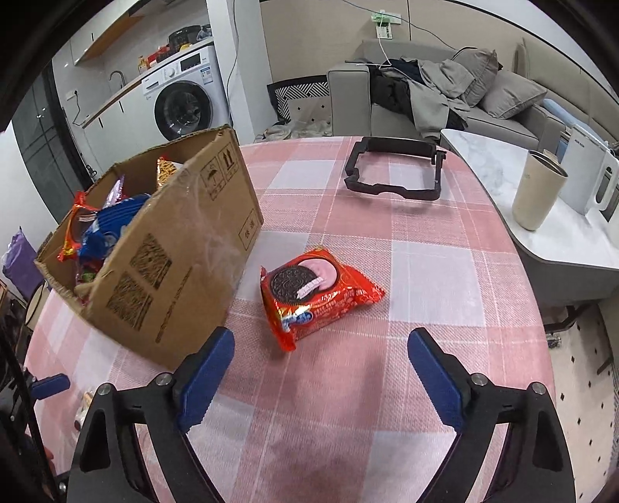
The photo places the glossy red crinkly cookie packet at pixel [313, 294] at a depth of 16.6 cm.
The photo places the point at [156, 245] at a depth of 10.9 cm.
The photo places the point at [327, 162] at a depth of 35.5 cm.
The photo places the point at [448, 435] at a depth of 11.8 cm.
The photo places the point at [432, 171] at a depth of 32.0 cm.
The photo places the point at [393, 149] at a depth of 35.2 cm.
